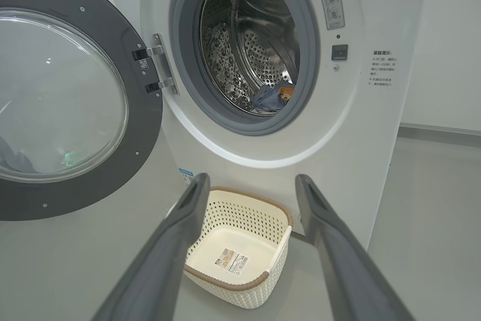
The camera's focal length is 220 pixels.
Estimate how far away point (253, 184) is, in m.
0.544
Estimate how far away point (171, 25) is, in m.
0.426
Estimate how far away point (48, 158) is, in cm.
35.4
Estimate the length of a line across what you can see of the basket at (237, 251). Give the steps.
Physical size ≈ 23.3 cm
Edge pixels: (220, 298), (259, 196)
Size in pixels = √((259 - 220)² + (298 - 196)²) = 109 px
